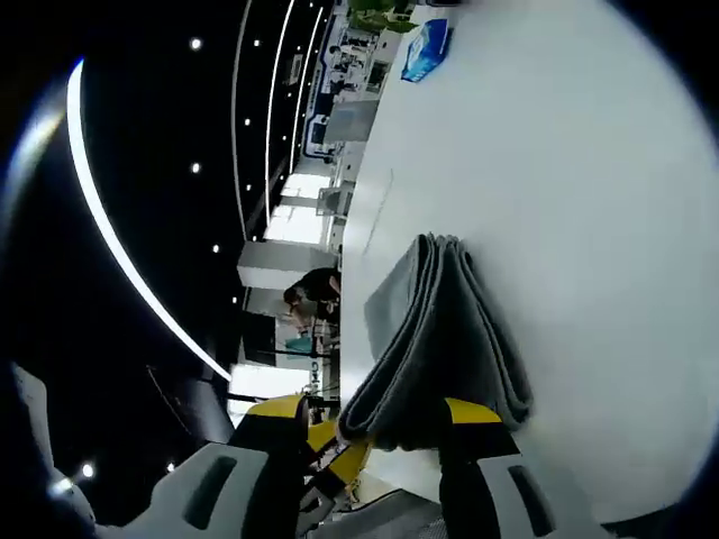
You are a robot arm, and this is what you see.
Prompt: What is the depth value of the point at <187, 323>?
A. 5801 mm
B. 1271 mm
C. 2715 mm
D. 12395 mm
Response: C. 2715 mm

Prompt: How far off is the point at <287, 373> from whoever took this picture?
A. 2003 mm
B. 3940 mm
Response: B. 3940 mm

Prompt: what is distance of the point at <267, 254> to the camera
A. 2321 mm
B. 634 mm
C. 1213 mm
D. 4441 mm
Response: D. 4441 mm

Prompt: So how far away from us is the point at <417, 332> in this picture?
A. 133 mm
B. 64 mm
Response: A. 133 mm

